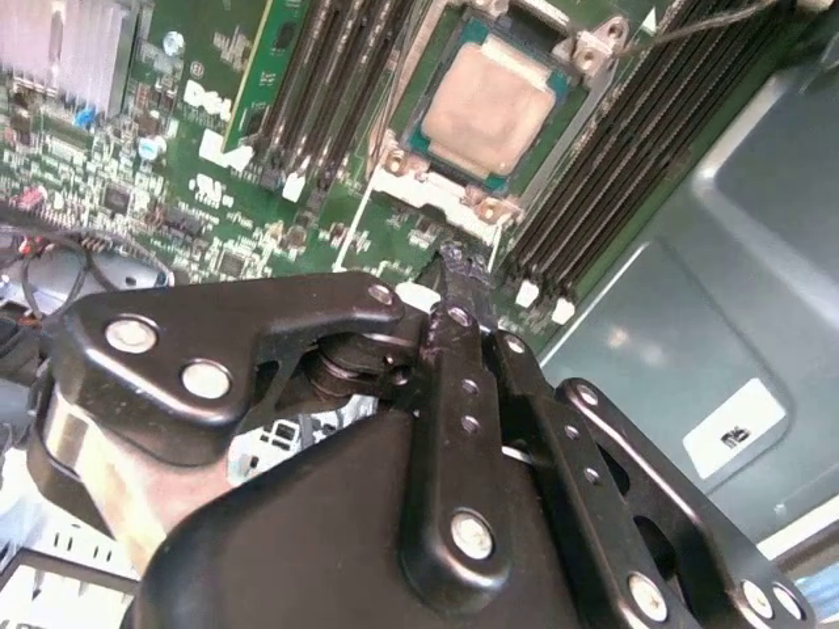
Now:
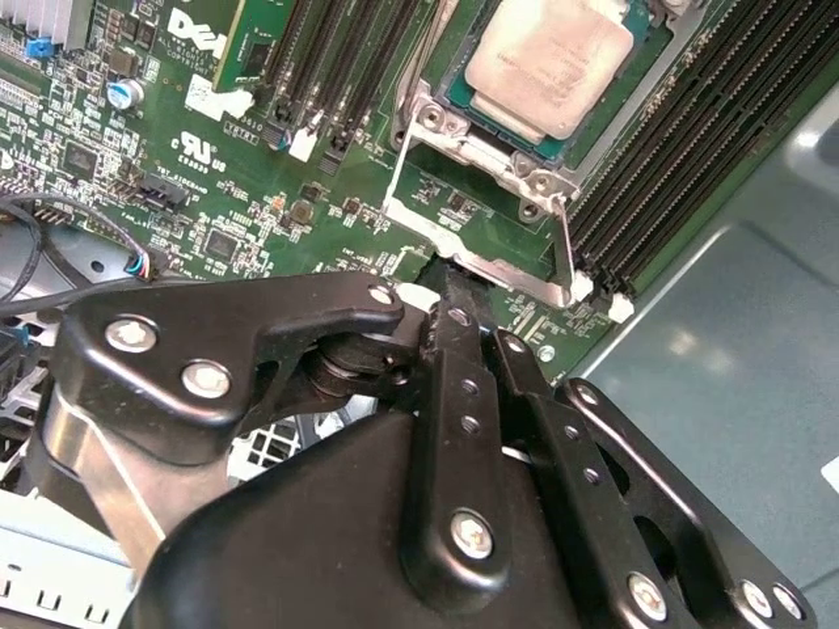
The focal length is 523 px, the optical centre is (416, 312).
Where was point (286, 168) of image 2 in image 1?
[282, 202]
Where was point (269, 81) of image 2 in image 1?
[266, 135]
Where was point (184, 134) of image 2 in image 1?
[199, 176]
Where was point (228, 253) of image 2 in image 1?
[238, 269]
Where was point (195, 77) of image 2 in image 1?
[207, 132]
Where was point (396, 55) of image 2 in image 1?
[367, 112]
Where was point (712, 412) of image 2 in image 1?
[626, 395]
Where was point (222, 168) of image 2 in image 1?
[230, 203]
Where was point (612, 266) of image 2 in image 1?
[557, 275]
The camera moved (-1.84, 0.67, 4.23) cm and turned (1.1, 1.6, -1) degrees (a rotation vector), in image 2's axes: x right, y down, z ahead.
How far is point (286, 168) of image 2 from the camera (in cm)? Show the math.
Match in image 1: (282, 202)
Lens distortion: small
Without the rotation = (282, 202) rotated by (-1.1, -1.6, 1) degrees = (269, 209)
Disparity in y = 209 - 168 = 41 px
Pixels from centre = 209 - 312 = -103 px
Depth = (focal length × move down - pixels from centre × move ahead) / disparity = (523 × 0.67 - (-103) × 4.23) / 41 = (350.41 - (-435.69)) / 41 = 786.1 / 41 = 19.2 cm
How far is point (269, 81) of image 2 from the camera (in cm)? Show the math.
Match in image 1: (266, 135)
Lens distortion: small
Without the rotation = (266, 135) rotated by (-1.1, -1.6, 1) degrees = (254, 142)
Disparity in y = 142 - 81 = 61 px
Pixels from centre = 142 - 312 = -170 px
Depth = (focal length × move down - pixels from centre × move ahead) / disparity = (523 × 0.67 - (-170) × 4.23) / 61 = (350.41 - (-719.1)) / 61 = 1069.51 / 61 = 17.5 cm
